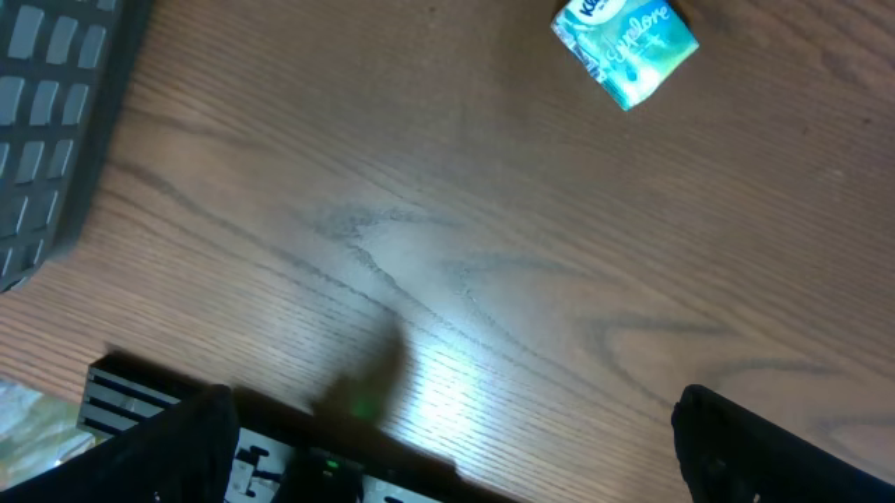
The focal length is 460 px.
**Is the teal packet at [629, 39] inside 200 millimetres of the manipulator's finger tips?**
no

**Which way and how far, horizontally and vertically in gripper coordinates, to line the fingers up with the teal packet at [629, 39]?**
right 107 millimetres, up 68 millimetres

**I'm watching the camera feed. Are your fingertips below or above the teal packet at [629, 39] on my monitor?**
below

